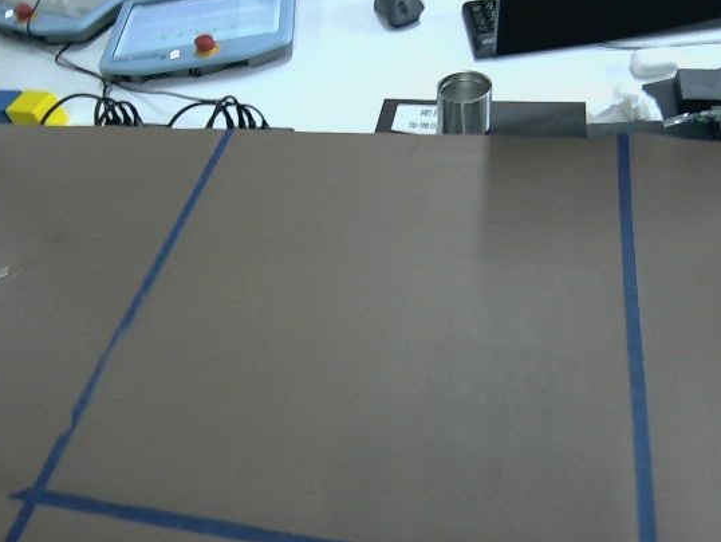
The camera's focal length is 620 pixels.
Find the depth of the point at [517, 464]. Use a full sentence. In this image, the depth of the point at [517, 464] is roughly 40 centimeters.
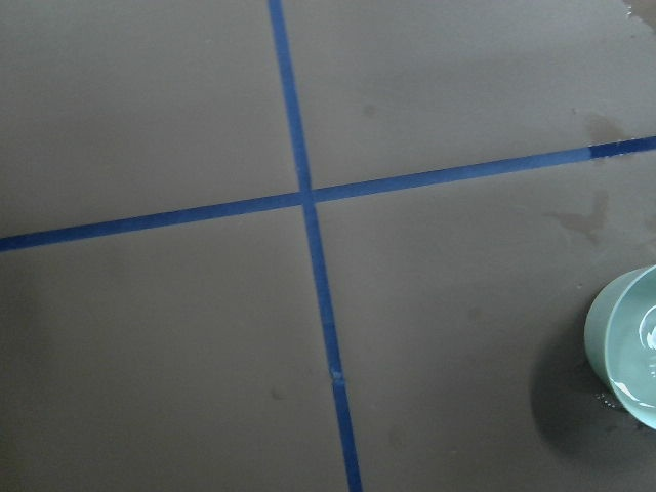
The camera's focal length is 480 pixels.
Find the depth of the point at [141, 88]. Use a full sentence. In this image, the depth of the point at [141, 88] is roughly 34 centimeters.
